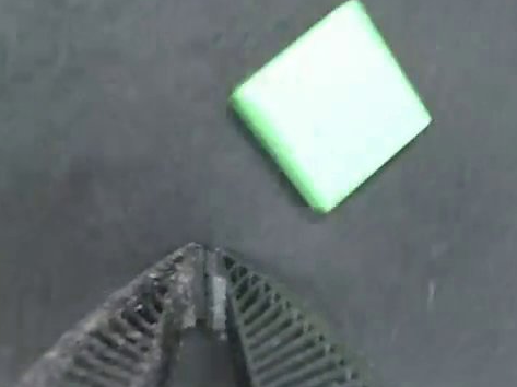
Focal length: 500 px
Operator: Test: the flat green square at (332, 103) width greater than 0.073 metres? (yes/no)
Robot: no
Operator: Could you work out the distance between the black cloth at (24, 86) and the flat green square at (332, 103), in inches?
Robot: about 2.9 inches
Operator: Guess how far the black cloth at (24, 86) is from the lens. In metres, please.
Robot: about 0.111 metres
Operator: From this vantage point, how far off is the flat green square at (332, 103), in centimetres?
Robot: about 12.4 centimetres
